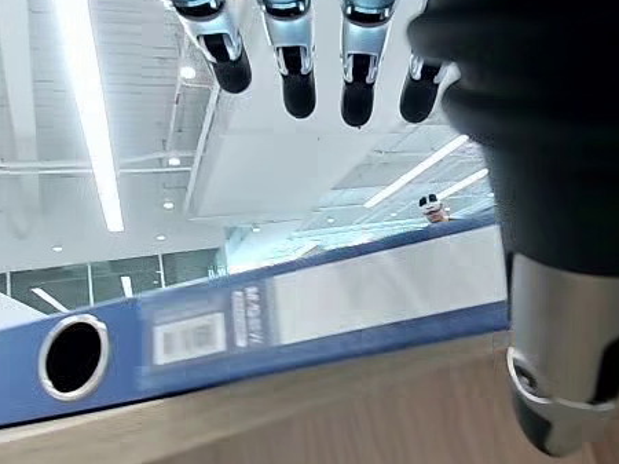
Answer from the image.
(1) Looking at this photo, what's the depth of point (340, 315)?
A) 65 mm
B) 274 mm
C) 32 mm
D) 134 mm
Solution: D) 134 mm
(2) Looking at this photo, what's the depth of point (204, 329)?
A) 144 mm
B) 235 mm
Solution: A) 144 mm
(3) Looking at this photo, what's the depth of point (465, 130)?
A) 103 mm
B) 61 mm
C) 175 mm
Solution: B) 61 mm
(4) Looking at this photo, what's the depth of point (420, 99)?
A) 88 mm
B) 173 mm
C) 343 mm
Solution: B) 173 mm
